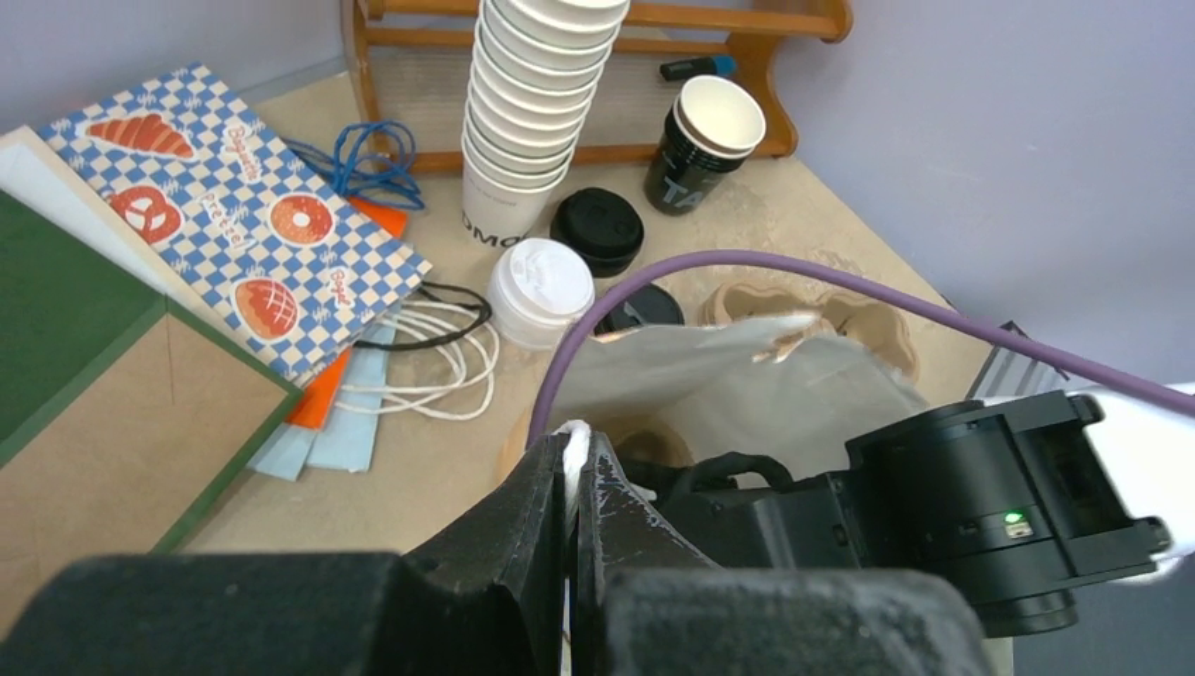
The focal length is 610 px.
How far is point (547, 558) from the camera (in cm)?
8.6
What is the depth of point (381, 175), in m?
0.534
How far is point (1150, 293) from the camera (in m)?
0.638
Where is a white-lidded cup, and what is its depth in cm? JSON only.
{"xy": [541, 292], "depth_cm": 51.1}
